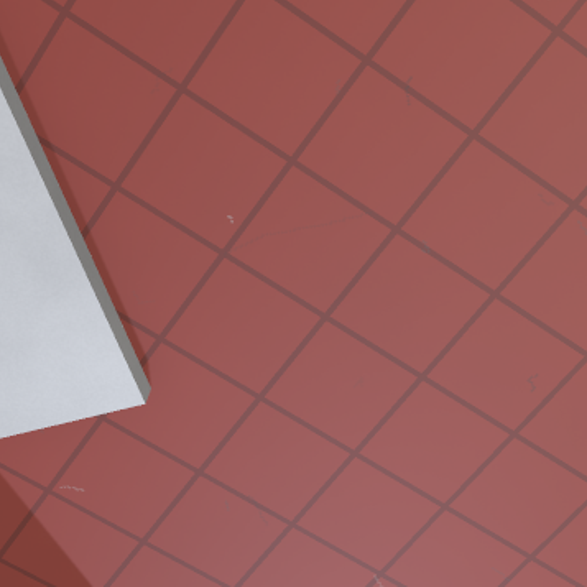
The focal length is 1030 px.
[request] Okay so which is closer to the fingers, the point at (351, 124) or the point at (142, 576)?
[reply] Looks like the point at (351, 124).
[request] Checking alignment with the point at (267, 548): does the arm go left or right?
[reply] I'm going with left.
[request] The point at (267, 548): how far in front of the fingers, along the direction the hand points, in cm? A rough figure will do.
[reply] About 12 cm.
